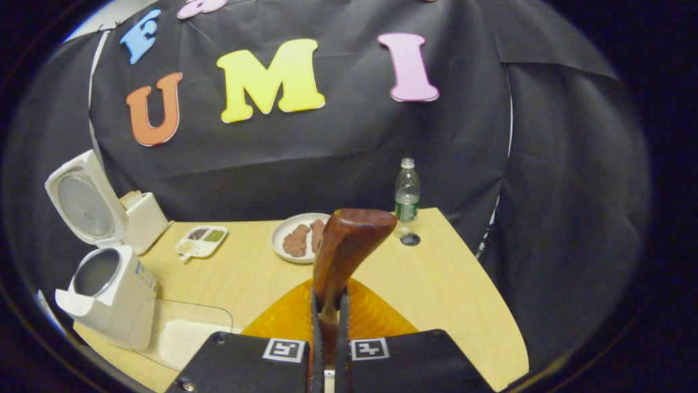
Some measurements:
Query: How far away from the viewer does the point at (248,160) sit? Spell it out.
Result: sixty-nine centimetres
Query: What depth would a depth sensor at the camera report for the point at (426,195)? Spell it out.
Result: eighty-two centimetres
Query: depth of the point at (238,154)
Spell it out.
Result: sixty-eight centimetres
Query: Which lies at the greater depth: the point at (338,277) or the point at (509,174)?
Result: the point at (509,174)
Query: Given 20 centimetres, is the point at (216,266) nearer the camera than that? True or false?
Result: false
